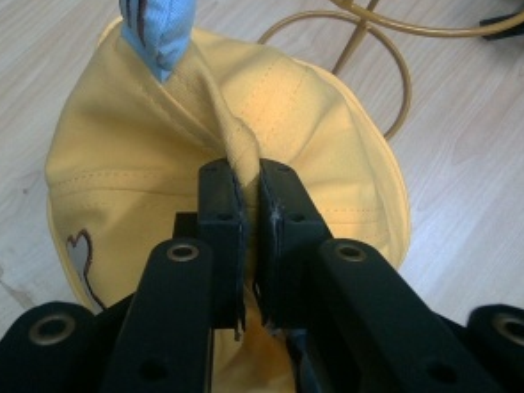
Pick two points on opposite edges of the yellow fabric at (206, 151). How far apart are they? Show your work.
Physical size ~ 14.0 cm
Edges: (46, 173), (375, 128)
Size in pixels = sqrt((375 - 46)**2 + (173 - 128)**2) = 332 px
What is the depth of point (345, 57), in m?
0.34
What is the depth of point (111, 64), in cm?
13.2
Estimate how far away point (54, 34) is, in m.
0.39
